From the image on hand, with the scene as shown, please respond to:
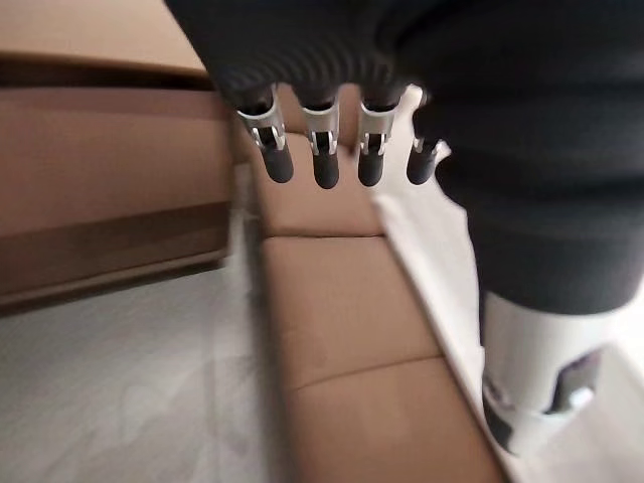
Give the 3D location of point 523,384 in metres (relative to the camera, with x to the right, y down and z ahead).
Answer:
(0.044, 0.028, 0.071)

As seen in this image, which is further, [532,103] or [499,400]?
[499,400]

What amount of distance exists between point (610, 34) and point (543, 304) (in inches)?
1.71

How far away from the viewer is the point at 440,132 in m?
0.061

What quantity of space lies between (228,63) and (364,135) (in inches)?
3.62

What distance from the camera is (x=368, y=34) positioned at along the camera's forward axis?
0.199 feet

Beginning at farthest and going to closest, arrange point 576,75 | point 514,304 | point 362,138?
1. point 362,138
2. point 514,304
3. point 576,75

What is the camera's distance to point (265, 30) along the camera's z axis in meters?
0.064

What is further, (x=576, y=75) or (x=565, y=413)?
(x=565, y=413)

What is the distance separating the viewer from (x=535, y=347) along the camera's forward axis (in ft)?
0.215

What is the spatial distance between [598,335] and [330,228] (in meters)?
0.723

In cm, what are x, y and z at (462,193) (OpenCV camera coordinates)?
(2.6, -1.3, 6.2)

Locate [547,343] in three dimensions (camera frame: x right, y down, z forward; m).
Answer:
(0.044, 0.017, 0.064)

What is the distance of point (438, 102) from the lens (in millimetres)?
59

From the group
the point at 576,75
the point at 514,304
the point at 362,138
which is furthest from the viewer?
the point at 362,138

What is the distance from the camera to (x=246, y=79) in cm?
7.8

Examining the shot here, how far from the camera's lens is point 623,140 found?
0.043 m

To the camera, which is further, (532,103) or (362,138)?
(362,138)

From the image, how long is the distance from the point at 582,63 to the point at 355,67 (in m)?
0.043

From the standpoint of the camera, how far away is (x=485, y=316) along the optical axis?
0.243 ft

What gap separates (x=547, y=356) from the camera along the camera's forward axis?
2.57 inches

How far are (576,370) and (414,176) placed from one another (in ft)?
0.421

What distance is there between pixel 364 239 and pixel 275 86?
69.1 centimetres
